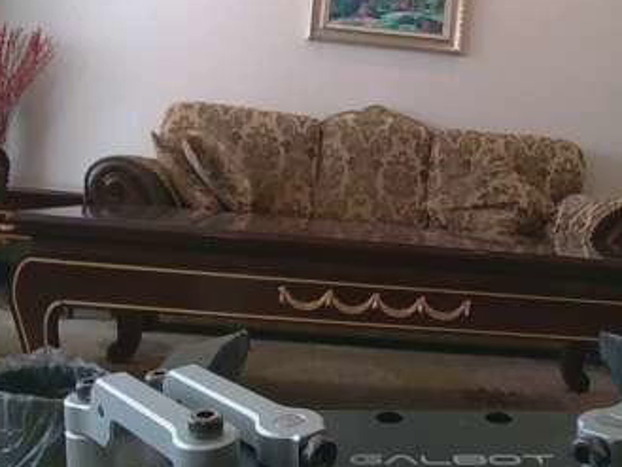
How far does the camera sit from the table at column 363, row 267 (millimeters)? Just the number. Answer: 1729
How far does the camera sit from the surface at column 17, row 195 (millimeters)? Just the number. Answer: 2993
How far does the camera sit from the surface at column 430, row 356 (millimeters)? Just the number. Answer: 2826
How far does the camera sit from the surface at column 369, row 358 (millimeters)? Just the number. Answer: 2751
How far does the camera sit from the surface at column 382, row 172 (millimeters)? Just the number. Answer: 3448
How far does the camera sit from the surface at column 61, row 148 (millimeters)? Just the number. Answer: 3774
